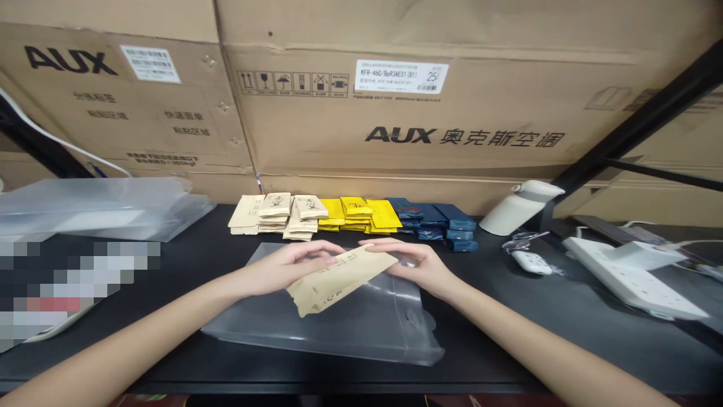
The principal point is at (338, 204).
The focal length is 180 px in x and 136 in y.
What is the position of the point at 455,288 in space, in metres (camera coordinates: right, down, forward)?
(0.141, 0.134, 0.214)

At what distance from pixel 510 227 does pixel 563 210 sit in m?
0.29

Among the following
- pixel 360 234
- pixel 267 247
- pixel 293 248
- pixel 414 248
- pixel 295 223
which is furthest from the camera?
pixel 360 234

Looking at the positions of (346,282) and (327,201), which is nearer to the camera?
(346,282)

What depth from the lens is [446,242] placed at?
0.39 metres

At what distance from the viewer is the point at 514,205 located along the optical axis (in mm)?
404

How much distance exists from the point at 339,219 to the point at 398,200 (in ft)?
0.58

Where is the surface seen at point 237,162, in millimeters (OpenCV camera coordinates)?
(-223, -122, 394)

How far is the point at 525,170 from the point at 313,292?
1.840 ft

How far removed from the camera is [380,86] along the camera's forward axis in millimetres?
289

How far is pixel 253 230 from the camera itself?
36.7cm

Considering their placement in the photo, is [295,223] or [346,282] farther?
[295,223]

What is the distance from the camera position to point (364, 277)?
209 mm

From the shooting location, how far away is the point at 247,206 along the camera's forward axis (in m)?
0.41

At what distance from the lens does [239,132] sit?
35.0cm

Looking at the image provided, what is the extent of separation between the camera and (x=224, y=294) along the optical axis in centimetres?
17.4

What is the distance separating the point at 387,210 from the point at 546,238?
0.45 meters

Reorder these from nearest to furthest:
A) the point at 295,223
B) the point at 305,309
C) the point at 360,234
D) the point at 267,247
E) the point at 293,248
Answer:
the point at 305,309
the point at 293,248
the point at 267,247
the point at 295,223
the point at 360,234

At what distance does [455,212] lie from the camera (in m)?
0.42

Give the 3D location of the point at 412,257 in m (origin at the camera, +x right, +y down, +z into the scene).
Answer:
(0.105, 0.099, 0.252)

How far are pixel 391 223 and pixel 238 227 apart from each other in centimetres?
31.6

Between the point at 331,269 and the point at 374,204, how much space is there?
9.36 inches
